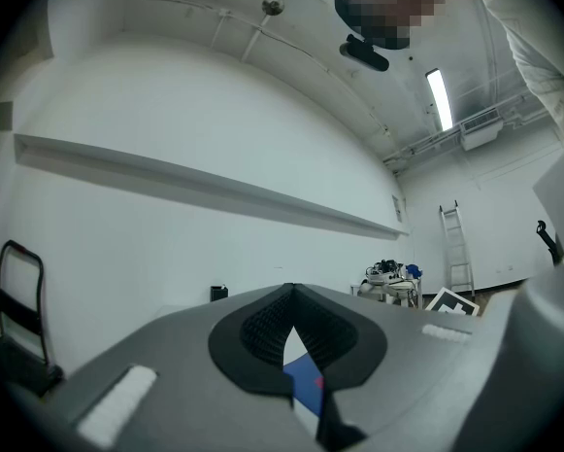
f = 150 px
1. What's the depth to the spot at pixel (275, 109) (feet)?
~8.8 ft.
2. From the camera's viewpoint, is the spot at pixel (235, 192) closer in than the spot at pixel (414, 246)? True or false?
True.
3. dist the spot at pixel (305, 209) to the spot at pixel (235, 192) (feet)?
~4.3 ft.
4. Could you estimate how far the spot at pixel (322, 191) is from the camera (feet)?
~9.2 ft.
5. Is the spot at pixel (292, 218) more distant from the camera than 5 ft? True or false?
True.
